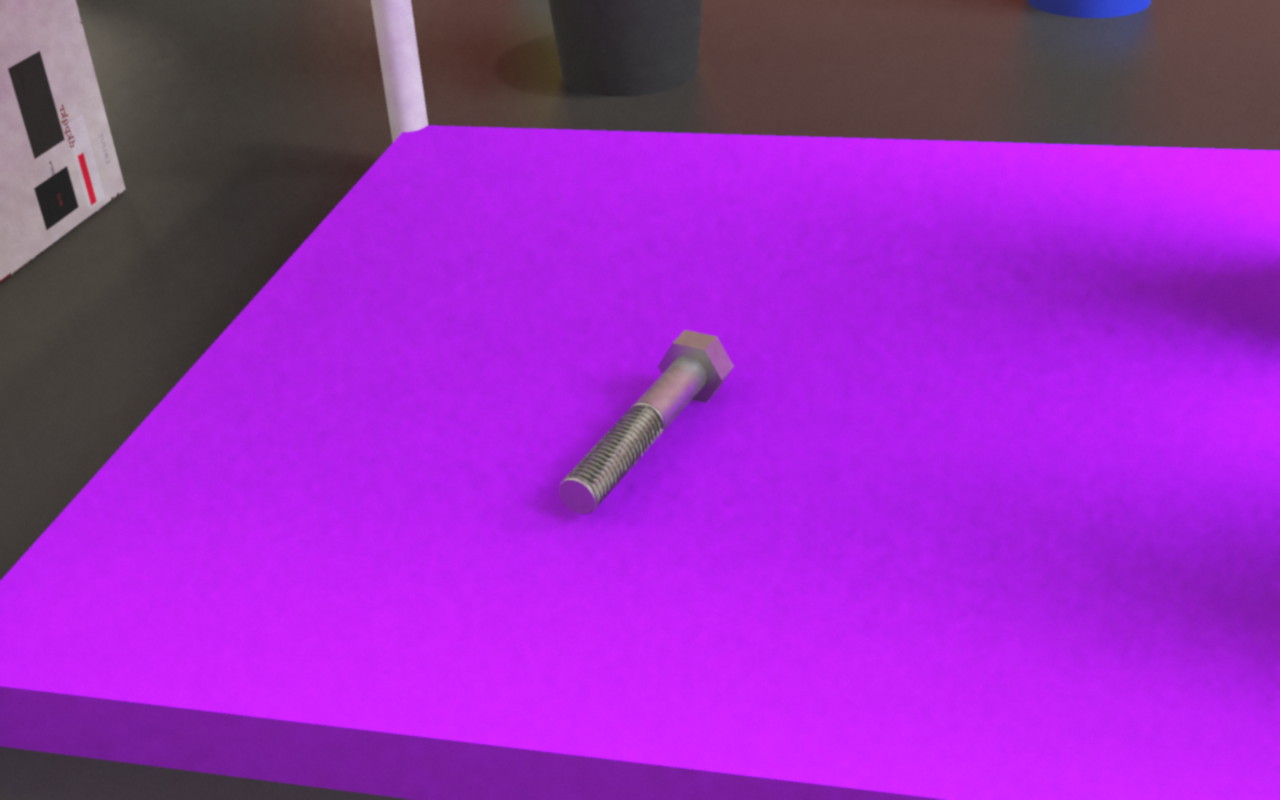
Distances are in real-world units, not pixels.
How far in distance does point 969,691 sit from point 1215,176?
0.207m

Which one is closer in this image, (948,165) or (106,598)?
(106,598)

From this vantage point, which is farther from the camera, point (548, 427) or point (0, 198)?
point (0, 198)

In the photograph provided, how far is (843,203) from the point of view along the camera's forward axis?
37.2cm

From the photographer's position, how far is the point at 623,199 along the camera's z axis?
1.252 feet

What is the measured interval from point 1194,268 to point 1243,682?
0.453 feet

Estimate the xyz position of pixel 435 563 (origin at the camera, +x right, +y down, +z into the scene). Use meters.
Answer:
(-0.036, 0.029, 0.256)

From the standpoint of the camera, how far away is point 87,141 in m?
0.420

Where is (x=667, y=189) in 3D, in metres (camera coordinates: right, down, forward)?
(0.007, -0.056, 0.385)

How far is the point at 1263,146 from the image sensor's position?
0.423 metres

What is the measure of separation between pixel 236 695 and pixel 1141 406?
178 mm

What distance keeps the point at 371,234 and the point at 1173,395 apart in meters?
0.198

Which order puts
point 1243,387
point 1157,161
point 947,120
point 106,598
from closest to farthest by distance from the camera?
1. point 106,598
2. point 1243,387
3. point 1157,161
4. point 947,120

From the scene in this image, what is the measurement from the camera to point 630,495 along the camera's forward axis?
0.886 feet

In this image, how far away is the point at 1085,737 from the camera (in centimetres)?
21.3

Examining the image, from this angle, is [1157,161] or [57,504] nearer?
[57,504]

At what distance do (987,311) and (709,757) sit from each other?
0.477ft

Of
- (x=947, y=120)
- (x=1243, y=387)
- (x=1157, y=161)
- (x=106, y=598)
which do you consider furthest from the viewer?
(x=947, y=120)

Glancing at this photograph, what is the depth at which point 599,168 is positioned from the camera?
40.0cm

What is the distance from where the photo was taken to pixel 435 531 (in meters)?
0.264

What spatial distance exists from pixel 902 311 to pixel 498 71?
239 millimetres

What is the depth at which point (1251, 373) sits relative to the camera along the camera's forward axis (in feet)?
0.964

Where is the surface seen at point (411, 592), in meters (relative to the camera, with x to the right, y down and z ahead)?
(-0.039, 0.033, 0.250)
